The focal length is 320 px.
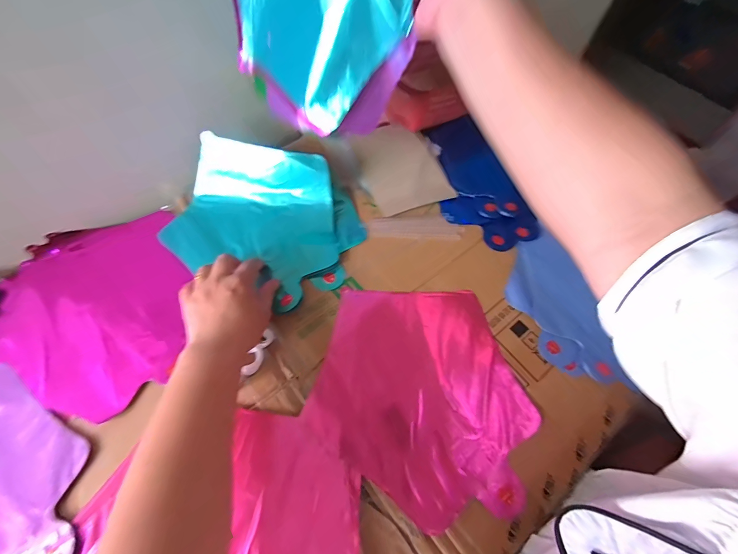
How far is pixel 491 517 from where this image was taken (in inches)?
11.78

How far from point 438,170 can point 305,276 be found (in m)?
0.26

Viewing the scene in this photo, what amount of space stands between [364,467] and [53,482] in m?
0.29

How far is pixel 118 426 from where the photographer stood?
0.33 m

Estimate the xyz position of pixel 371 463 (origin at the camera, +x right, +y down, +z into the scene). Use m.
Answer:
(0.002, 0.183, 0.314)

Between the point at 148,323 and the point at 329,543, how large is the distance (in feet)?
0.98

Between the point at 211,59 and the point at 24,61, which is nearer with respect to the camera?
the point at 24,61

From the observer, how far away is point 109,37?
0.56 meters

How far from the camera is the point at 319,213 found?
1.463 feet

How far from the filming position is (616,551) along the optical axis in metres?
0.18

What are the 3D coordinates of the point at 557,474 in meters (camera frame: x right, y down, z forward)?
(0.188, 0.196, 0.317)

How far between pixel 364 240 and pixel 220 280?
0.19 m

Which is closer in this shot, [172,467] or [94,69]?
[172,467]

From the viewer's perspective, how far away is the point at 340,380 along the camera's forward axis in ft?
1.13

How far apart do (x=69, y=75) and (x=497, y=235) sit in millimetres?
737

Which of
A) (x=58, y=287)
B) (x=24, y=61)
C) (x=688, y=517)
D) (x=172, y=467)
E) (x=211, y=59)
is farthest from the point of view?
(x=211, y=59)

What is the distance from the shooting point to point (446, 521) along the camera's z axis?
294 millimetres

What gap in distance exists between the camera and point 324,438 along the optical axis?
0.32m

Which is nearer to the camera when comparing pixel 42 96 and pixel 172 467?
pixel 172 467

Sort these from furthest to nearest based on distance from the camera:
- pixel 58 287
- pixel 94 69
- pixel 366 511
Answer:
pixel 94 69
pixel 58 287
pixel 366 511

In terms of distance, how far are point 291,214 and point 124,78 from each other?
45.4 centimetres

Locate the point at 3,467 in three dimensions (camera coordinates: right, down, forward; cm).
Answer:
(-34.7, 18.1, 30.3)

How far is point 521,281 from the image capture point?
0.41m
